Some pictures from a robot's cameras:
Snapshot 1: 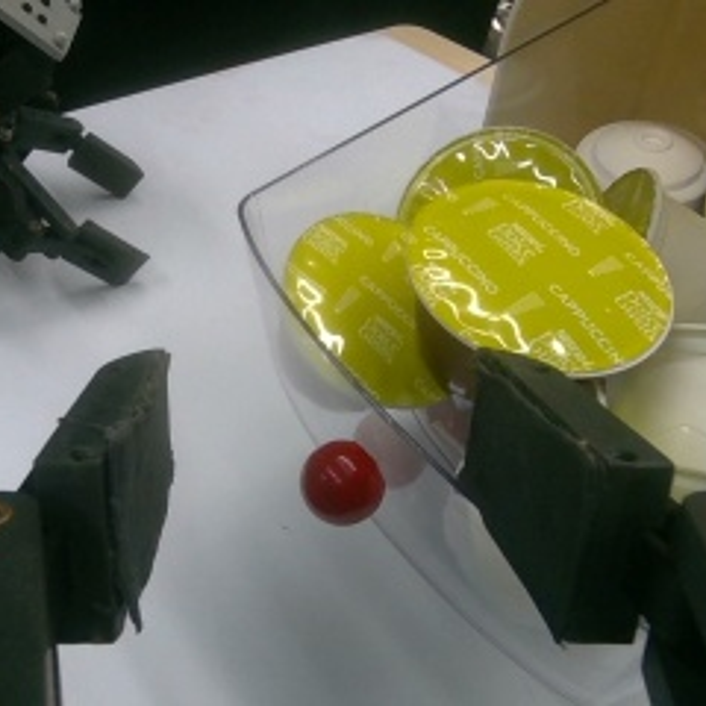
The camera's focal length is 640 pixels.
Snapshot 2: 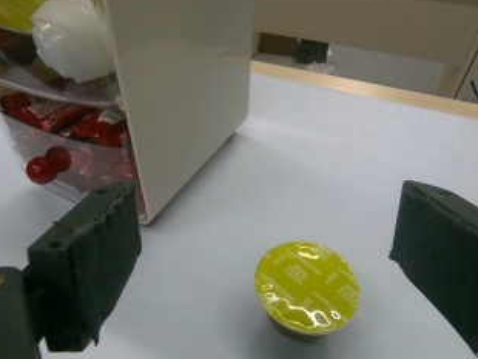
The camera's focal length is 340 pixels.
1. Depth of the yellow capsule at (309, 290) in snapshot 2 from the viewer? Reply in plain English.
The camera is separated from the yellow capsule at (309, 290) in snapshot 2 by 167mm.
